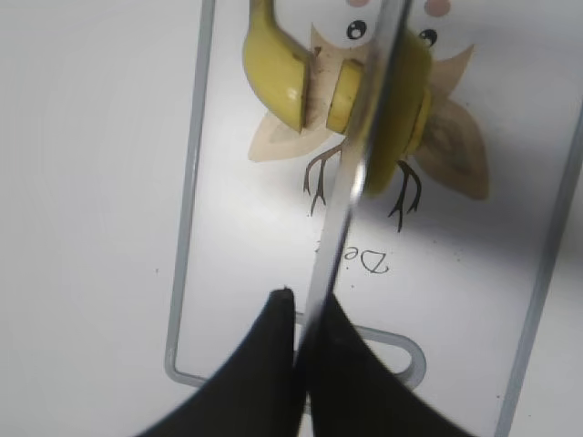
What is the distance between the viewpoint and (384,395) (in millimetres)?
72

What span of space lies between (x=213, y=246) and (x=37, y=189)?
0.409 feet

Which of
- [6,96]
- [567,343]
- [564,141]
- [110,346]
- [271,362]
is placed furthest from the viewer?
[110,346]

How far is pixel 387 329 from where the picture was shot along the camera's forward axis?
27.7 centimetres

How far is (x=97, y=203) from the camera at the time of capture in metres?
0.294

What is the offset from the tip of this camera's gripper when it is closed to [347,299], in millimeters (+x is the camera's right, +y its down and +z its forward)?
(31, 26, 157)

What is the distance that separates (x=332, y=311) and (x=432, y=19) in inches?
7.76

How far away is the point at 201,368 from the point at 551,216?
0.235m

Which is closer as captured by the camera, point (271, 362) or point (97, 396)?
point (271, 362)

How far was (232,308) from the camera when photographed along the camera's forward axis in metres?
0.289

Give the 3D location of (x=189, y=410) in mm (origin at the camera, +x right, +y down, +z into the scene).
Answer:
(-16, 31, 67)

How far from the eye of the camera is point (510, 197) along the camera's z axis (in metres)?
0.252

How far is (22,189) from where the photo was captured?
300mm

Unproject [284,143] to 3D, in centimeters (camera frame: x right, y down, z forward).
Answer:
(-0.6, -3.7, 26.2)

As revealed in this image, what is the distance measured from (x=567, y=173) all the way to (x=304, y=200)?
0.146 m

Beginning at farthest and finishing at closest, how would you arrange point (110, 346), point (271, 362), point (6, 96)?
point (110, 346)
point (6, 96)
point (271, 362)

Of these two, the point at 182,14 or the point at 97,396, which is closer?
the point at 182,14

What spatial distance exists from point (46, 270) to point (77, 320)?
4.0 centimetres

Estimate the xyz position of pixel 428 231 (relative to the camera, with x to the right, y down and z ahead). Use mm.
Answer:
(78, 15, 262)

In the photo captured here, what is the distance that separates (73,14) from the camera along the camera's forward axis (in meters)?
0.271

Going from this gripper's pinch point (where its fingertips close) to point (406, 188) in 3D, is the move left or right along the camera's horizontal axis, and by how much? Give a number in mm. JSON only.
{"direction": "right", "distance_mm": 63}

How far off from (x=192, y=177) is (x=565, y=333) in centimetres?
24.2

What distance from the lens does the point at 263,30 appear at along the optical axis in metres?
0.230

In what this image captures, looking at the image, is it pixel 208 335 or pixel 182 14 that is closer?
pixel 182 14

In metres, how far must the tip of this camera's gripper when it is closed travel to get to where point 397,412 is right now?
0.055

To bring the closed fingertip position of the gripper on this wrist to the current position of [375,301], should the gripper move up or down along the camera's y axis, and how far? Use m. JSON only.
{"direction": "down", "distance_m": 0.027}

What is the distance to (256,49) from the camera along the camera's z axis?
230 mm
